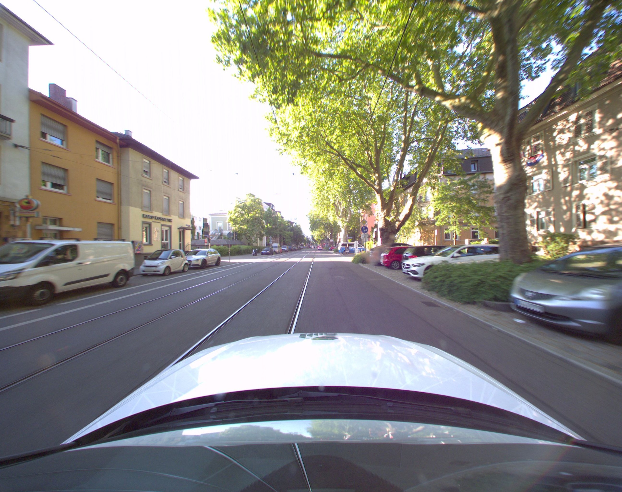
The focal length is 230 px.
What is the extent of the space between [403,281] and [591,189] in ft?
50.6

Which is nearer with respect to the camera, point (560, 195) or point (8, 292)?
point (8, 292)

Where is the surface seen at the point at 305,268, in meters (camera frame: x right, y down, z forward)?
(-0.70, 1.61, 15.77)

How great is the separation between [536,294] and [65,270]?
42.3ft

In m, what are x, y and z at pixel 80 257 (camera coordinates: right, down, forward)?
(-8.46, 0.46, 8.37)

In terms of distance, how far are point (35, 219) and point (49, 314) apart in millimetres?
11806

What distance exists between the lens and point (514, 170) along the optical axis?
669cm

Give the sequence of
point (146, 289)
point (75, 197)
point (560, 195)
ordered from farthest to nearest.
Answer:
point (560, 195)
point (75, 197)
point (146, 289)

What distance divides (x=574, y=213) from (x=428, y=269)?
15.5 meters

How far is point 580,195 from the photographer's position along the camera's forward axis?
15266mm

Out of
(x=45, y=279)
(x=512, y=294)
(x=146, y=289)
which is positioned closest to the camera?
(x=512, y=294)

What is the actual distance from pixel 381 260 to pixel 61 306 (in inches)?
565

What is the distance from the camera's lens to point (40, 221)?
13272 mm

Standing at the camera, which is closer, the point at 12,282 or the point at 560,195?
the point at 12,282

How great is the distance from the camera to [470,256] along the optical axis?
9.44 metres

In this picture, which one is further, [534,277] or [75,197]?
[75,197]

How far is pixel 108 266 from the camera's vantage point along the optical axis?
9506mm

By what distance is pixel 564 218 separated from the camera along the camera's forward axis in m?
16.3

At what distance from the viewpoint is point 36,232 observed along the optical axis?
42.9ft

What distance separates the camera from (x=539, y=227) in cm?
1837

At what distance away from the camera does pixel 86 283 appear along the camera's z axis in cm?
860

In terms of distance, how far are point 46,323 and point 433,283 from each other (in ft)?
33.5

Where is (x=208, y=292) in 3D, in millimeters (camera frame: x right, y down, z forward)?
(-3729, 1639, 8102)
